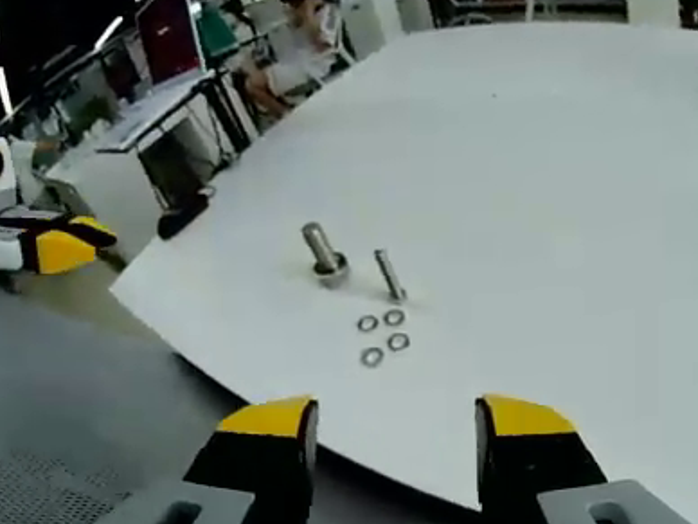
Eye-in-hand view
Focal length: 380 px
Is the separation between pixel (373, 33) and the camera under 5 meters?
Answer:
yes
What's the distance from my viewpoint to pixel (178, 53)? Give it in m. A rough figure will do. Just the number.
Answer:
0.72
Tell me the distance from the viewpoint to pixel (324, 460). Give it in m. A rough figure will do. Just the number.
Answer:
0.27
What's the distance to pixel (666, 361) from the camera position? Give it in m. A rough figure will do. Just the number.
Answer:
0.20
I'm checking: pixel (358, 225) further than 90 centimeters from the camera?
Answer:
no
